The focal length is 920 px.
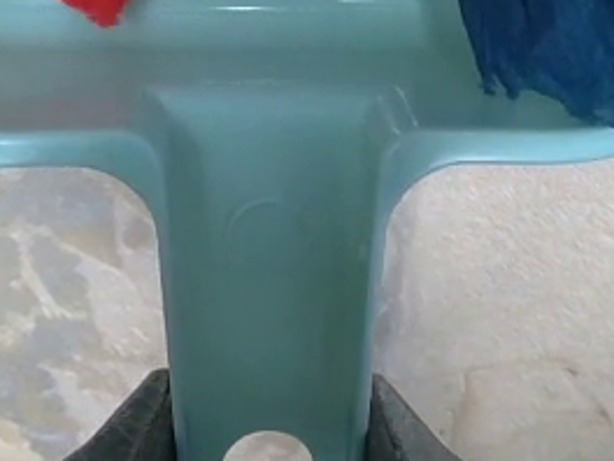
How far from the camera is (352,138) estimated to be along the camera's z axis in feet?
0.36

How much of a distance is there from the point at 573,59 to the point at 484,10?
0.50 inches

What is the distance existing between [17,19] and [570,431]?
0.17 meters

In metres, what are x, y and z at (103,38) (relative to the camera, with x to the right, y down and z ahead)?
(-0.027, -0.025, 0.123)

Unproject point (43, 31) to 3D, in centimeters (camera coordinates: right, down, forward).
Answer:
(-3.5, -2.7, 12.3)

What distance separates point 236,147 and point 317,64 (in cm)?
1.7

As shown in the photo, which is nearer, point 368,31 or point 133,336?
point 368,31

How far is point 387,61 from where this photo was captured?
11.8 cm

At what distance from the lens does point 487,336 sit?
0.673 feet

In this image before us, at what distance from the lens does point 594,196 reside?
0.603ft

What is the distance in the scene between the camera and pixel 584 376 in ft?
0.71

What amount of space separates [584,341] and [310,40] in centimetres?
11.8

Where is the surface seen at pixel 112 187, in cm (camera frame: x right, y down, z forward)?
(-3.6, -0.8, 17.1)

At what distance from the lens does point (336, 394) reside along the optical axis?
0.393 ft

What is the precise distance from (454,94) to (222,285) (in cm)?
3.6

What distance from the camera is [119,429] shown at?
0.370ft

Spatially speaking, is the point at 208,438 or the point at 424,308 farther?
the point at 424,308

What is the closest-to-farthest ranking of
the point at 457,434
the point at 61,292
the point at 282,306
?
the point at 282,306 → the point at 61,292 → the point at 457,434

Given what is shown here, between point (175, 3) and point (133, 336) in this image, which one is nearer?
point (175, 3)

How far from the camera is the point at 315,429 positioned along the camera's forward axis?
0.12m

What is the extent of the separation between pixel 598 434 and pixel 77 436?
12.9 centimetres

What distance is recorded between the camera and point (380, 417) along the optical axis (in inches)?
4.66

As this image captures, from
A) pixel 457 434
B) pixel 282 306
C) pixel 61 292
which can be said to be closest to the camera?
pixel 282 306
